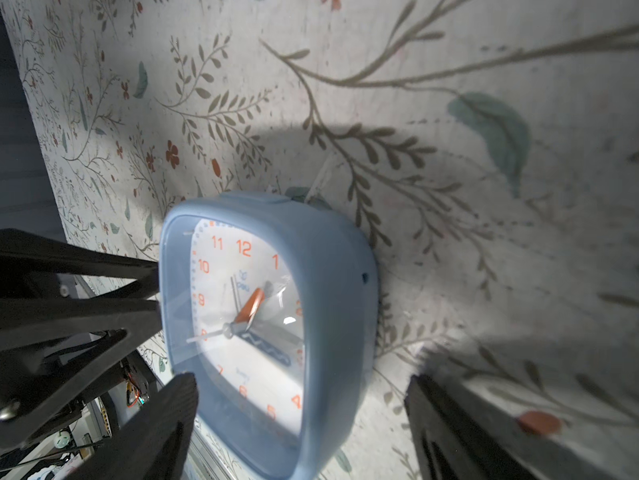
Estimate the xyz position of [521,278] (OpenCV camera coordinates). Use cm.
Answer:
(5.4, 1.0, 7.6)

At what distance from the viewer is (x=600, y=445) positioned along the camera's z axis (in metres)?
0.076

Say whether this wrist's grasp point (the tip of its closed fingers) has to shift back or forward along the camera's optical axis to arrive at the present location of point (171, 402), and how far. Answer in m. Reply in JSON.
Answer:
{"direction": "back", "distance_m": 0.018}

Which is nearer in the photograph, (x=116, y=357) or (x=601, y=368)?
(x=601, y=368)

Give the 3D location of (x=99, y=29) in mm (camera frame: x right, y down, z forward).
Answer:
(-162, -144, 184)

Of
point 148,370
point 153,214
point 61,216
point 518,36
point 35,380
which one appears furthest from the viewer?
point 61,216

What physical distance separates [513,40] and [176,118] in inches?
6.34

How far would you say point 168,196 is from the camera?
0.608ft

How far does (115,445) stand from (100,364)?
0.079 m

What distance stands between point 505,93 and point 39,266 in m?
0.202

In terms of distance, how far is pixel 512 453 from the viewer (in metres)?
0.090

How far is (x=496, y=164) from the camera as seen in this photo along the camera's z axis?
0.236 ft

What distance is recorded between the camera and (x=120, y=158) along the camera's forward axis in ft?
0.726

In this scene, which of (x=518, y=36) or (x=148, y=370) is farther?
(x=148, y=370)

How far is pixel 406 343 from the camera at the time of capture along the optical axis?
0.102 metres

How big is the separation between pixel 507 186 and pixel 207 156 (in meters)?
0.137

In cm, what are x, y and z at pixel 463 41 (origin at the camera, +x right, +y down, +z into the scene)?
(3.6, -4.6, 6.9)

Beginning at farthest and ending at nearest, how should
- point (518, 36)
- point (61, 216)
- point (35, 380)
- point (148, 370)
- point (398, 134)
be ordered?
1. point (61, 216)
2. point (148, 370)
3. point (35, 380)
4. point (398, 134)
5. point (518, 36)

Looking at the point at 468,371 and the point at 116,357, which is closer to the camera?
the point at 468,371

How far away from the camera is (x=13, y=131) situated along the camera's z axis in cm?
42.3

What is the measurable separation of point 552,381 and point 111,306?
6.71 inches

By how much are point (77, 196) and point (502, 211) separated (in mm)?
467

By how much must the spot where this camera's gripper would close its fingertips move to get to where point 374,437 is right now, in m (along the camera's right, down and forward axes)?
(0.029, 0.035, 0.029)

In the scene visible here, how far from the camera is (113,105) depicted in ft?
0.665

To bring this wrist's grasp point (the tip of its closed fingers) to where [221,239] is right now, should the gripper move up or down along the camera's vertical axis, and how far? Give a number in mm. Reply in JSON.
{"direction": "up", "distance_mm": 49}

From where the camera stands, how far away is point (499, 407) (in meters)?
0.088

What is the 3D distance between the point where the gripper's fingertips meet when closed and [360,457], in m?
0.068
